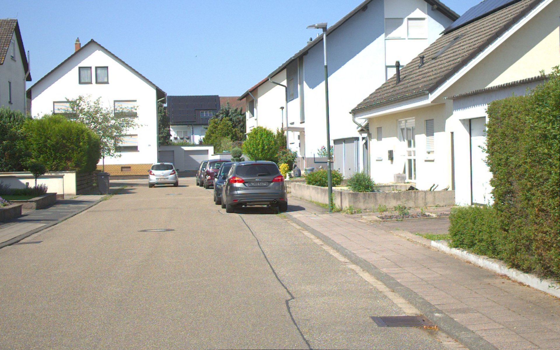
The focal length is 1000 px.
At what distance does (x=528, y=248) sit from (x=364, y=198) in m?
15.2

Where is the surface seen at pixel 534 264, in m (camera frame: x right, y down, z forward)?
(2.85, 1.03, 11.10)

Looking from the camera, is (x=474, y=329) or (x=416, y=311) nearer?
(x=474, y=329)

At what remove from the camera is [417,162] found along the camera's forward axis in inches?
1369

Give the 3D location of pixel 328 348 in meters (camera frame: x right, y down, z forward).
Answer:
(0.41, 1.44, 8.14)

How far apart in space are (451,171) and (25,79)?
40.1 m

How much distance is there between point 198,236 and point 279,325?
10349 mm

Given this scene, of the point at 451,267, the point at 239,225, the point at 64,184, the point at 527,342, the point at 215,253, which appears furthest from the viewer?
the point at 64,184

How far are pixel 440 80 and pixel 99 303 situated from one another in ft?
69.8

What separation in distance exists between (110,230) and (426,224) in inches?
269

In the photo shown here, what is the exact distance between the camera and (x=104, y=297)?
11110 millimetres

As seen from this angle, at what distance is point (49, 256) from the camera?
16.4m

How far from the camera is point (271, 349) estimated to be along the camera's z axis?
26.4 feet

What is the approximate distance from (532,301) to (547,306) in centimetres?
23

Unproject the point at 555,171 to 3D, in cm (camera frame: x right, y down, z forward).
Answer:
(268, 0, 965)

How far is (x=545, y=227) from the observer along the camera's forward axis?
403 inches

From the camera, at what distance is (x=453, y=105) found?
1162 inches

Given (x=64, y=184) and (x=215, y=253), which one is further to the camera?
(x=64, y=184)

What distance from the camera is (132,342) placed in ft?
27.9

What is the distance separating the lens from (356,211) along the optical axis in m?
26.0

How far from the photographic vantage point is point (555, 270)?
424 inches

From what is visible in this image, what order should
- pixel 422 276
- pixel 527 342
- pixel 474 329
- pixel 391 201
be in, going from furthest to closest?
1. pixel 391 201
2. pixel 422 276
3. pixel 474 329
4. pixel 527 342

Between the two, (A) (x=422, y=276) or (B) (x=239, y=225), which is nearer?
(A) (x=422, y=276)
